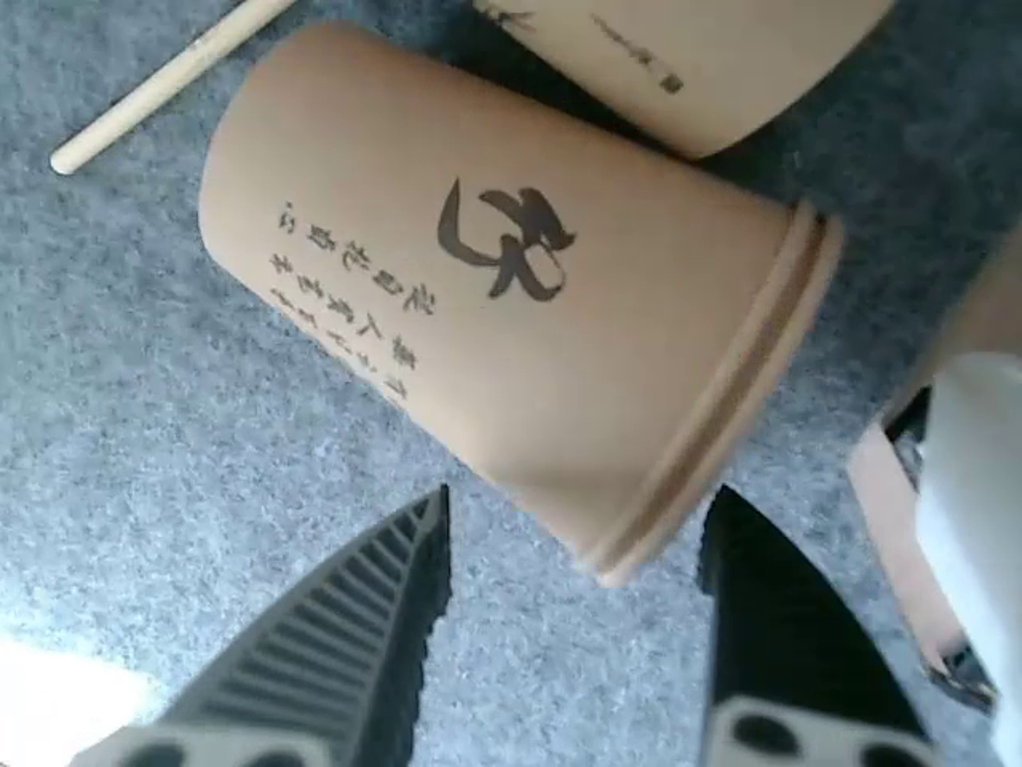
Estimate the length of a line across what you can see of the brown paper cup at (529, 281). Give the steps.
Real size ≈ 10.2 cm
Opposite edges: (237, 96), (747, 419)
Size in pixels = √((747 − 237)² + (419 − 96)²) = 604 px
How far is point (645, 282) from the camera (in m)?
0.105
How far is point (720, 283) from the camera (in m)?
0.103
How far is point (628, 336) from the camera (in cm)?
10.5
